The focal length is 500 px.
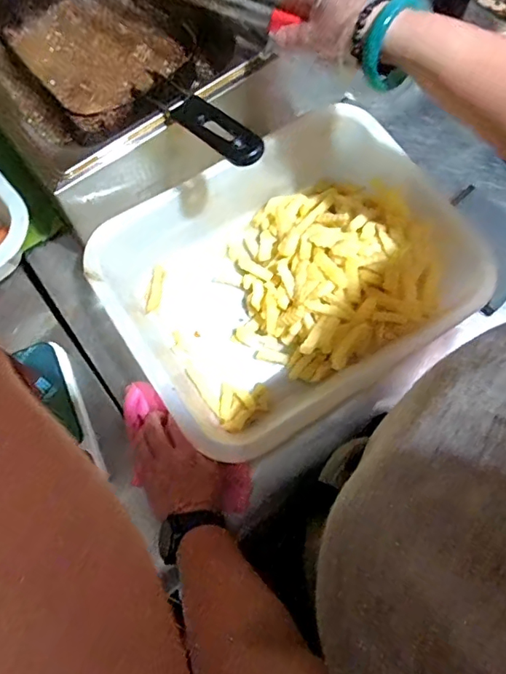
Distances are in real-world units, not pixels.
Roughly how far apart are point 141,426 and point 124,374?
0.08 meters

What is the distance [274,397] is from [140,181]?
29.1cm

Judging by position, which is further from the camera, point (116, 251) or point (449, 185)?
point (449, 185)

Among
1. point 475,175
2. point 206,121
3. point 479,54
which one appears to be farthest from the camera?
point 475,175

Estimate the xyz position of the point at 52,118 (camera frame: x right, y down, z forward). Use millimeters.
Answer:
(-243, -265, 599)

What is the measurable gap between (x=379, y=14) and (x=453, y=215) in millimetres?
241

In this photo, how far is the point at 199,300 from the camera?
61.6 cm

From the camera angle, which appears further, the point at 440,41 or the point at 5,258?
the point at 5,258

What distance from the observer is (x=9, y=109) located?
23.33 inches

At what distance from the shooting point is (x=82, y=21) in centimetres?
62.0

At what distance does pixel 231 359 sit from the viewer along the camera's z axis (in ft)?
1.95

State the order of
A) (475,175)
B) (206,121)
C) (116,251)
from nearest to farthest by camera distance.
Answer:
(206,121) < (116,251) < (475,175)

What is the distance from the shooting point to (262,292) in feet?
1.96

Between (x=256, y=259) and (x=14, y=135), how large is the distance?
0.33 metres

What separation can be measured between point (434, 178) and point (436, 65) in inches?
12.05

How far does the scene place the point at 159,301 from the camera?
1.988ft

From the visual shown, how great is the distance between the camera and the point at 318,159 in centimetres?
61.7

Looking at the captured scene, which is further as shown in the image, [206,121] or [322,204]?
[322,204]

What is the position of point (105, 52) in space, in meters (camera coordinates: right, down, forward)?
(-0.182, -0.350, 0.612)

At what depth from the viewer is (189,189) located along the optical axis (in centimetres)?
56.6

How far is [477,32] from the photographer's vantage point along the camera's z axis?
38.8 cm

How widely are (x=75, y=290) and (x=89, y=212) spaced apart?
10.7 centimetres

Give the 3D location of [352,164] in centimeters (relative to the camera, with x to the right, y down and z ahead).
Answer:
(12.0, -20.9, 61.4)
